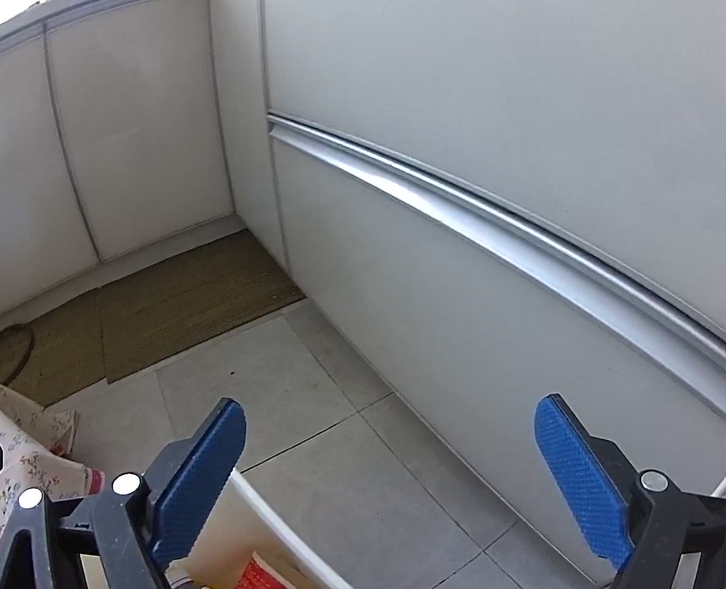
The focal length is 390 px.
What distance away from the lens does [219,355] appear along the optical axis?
0.712 metres

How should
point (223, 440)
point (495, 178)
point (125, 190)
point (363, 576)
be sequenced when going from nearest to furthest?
point (223, 440)
point (495, 178)
point (363, 576)
point (125, 190)

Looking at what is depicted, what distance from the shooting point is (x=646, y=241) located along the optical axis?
16.4 cm

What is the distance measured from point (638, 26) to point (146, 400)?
806 millimetres

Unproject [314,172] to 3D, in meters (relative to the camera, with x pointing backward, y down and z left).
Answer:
(-0.489, -0.159, 0.065)

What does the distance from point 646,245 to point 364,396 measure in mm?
524

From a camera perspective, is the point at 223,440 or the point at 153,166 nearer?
the point at 223,440

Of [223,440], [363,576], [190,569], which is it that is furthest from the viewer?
[363,576]

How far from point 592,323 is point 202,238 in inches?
39.54

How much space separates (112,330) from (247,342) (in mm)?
364

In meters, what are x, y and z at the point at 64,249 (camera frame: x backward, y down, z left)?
(-0.766, -0.115, 0.762)

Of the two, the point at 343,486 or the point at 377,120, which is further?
the point at 343,486

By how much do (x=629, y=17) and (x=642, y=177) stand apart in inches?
3.36

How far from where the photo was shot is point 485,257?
0.916 ft

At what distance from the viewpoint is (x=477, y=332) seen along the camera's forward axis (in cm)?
32.1

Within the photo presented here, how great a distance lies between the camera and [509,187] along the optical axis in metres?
0.237

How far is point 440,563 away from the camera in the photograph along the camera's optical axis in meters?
0.402

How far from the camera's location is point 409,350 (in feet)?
1.453

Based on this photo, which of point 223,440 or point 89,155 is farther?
point 89,155

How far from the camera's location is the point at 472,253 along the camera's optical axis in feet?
0.953

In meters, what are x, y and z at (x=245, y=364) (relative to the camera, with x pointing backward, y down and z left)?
(-0.693, 0.128, 0.219)

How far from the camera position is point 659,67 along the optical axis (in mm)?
120

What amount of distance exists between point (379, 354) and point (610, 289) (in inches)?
14.55
